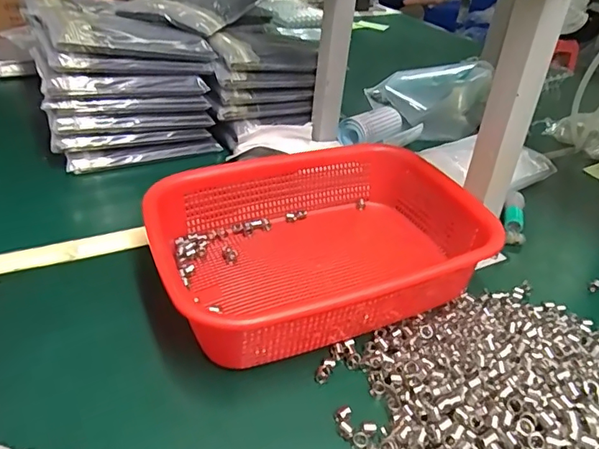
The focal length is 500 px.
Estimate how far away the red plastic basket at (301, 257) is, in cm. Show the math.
Endpoints: (167, 296), (496, 216)
Actual size ≈ 30.8 cm
Size in the image = √((496 − 167)² + (296 − 216)²) = 339 px
Distance = focal length × actual size / size in the image = 500 × 30.8 / 339 = 45.4 cm
